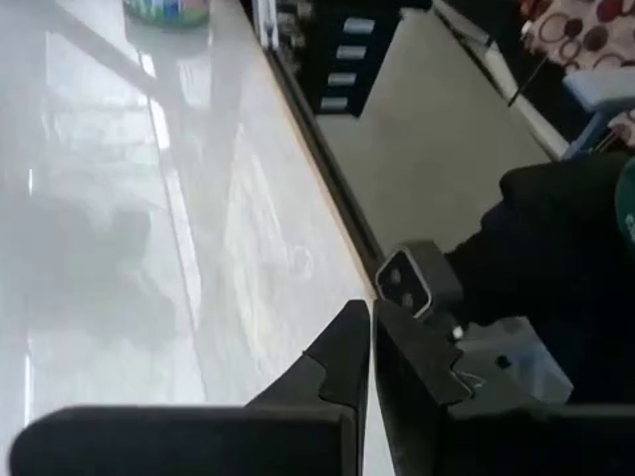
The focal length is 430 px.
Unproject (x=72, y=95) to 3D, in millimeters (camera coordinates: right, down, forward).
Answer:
(-190, -110, 336)

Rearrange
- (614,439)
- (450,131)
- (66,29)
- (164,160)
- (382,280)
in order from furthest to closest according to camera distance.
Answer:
(450,131) → (66,29) → (164,160) → (382,280) → (614,439)

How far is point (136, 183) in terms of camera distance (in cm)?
30.0

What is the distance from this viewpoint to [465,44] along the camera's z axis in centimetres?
224.6

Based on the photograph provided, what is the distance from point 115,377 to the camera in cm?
22.4

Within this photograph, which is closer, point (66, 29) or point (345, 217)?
point (345, 217)

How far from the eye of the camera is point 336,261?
30.2 cm

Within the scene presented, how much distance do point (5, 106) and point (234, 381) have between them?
0.262m

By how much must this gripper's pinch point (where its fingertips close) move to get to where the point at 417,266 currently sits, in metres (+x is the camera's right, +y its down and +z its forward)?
(0.044, -0.004, 0.135)

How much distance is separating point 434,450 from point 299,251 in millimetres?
241

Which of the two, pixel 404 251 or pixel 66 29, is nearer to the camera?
pixel 404 251

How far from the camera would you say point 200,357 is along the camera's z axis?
0.240 meters

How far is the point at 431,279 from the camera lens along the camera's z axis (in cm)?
23.9

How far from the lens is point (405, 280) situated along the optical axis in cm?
25.3

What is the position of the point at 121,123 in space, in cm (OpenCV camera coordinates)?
(-14.9, -8.7, 33.0)

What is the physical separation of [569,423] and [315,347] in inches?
1.90

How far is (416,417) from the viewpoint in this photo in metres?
0.069

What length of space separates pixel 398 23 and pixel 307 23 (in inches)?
5.28

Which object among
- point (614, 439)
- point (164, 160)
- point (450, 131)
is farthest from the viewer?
point (450, 131)

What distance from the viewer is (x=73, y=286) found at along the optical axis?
0.247m

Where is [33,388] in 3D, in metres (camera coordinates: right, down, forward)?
(-0.139, 0.074, 0.213)

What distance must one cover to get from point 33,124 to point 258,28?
0.238 meters

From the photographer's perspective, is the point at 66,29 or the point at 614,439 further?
the point at 66,29

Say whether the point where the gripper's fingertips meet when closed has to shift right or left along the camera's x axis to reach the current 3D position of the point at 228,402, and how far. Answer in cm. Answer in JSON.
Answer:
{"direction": "left", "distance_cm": 6.2}

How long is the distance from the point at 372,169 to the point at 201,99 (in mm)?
1158

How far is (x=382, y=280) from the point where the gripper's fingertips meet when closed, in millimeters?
167

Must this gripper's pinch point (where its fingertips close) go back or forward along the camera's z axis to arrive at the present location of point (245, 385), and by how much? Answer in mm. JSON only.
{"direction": "forward", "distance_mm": 128}
